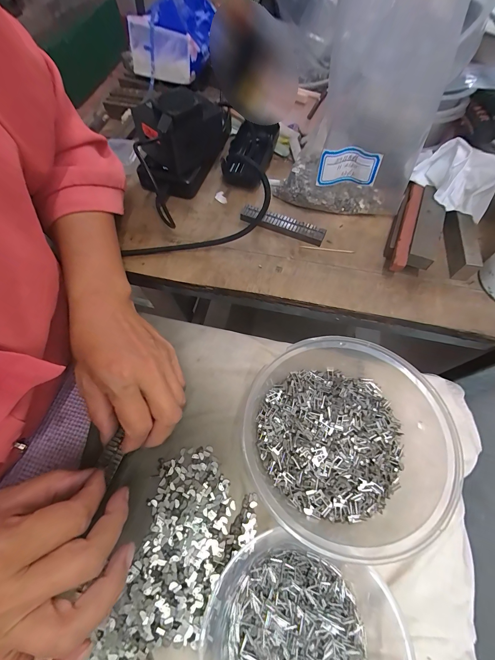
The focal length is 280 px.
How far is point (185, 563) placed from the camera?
0.679 ft

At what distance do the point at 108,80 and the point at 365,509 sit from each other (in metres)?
0.784

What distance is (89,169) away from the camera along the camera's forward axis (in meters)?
0.249

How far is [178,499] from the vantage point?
0.748 ft

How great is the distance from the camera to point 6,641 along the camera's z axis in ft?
0.452

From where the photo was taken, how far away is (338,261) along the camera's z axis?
1.008 ft

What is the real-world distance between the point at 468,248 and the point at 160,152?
338 mm

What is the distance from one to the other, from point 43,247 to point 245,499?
0.251 metres

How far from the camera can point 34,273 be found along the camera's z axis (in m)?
0.190

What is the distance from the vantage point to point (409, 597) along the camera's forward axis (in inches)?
8.10

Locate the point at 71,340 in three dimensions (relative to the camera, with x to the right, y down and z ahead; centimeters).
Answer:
(-13.4, 0.8, 21.4)

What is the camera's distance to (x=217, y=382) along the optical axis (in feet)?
0.892

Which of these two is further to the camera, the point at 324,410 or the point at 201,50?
the point at 201,50

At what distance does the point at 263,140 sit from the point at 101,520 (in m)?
0.446

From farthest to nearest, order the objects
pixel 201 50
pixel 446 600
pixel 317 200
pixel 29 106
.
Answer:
pixel 201 50 > pixel 317 200 > pixel 446 600 > pixel 29 106

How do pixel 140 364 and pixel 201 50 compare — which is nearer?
pixel 140 364

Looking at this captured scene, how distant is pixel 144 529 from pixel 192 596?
57 millimetres

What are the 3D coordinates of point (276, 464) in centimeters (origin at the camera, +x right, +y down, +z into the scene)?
(2.1, 9.8, 20.4)

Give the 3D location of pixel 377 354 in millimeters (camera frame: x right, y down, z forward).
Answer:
(100, 19, 217)

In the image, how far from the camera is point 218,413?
0.259 m

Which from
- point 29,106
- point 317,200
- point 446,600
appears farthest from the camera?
point 317,200

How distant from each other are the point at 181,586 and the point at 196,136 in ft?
1.394

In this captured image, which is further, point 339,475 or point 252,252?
point 252,252
